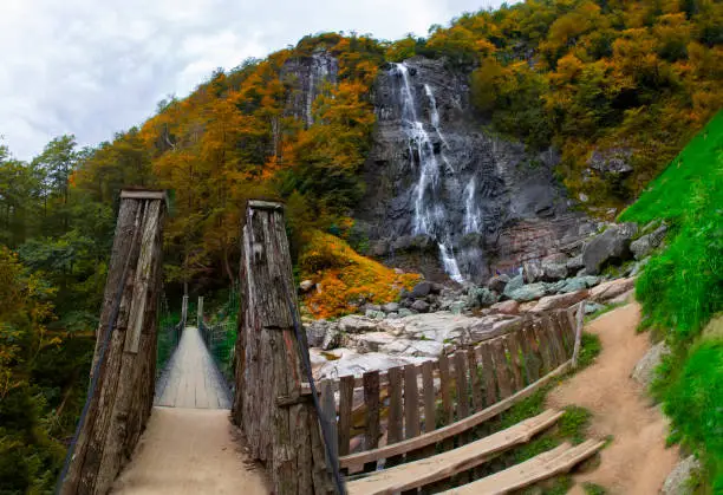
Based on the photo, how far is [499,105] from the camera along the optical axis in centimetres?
2578

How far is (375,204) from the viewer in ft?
71.1

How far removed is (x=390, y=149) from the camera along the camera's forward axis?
75.5 feet

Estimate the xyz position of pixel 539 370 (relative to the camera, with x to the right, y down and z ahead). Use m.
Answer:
(2.39, 1.65, 5.85)

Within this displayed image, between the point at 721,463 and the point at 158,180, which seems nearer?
the point at 721,463

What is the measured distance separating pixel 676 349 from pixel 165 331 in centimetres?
873

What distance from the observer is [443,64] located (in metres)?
28.3

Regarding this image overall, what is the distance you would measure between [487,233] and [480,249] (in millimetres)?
1155

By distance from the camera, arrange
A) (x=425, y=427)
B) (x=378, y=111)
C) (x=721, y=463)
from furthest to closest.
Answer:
1. (x=378, y=111)
2. (x=425, y=427)
3. (x=721, y=463)

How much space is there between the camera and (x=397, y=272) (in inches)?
662

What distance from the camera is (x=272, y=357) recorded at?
7.94 ft

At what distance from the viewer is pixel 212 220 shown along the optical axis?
19.2 m

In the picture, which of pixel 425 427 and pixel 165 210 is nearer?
pixel 165 210

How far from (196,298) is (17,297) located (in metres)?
9.81

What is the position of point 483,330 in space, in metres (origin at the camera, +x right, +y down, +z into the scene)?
(2.51, 1.70, 8.94)

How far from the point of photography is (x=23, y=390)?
10.4m

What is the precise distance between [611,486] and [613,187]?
716 inches

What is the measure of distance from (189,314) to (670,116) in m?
23.3

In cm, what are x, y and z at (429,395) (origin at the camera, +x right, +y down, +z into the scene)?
(73, 159, 468)

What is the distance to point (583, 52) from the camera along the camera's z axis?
23.1m

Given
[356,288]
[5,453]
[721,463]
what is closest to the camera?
[721,463]

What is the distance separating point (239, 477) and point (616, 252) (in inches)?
434
